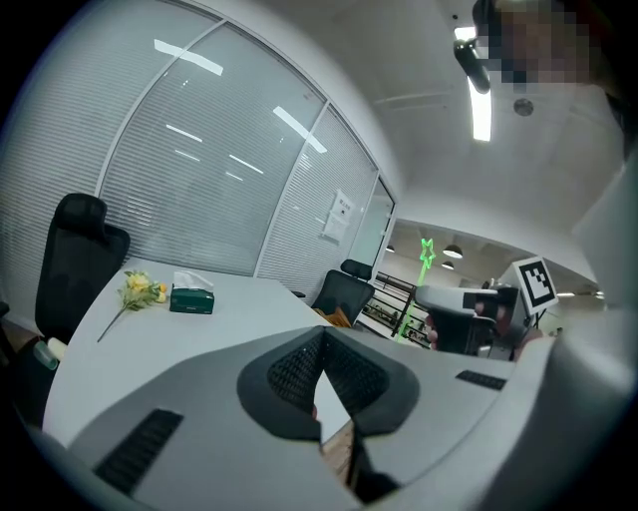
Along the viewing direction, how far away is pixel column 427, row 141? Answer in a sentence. From where the picture was taken, pixel column 427, row 141 is about 190.2 cm away.
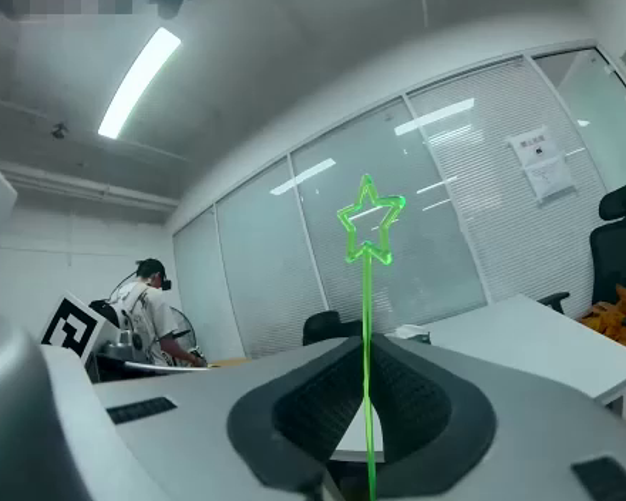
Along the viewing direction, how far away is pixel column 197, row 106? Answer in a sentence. From where the picture was taken, pixel column 197, row 106 is about 223.5 cm away.
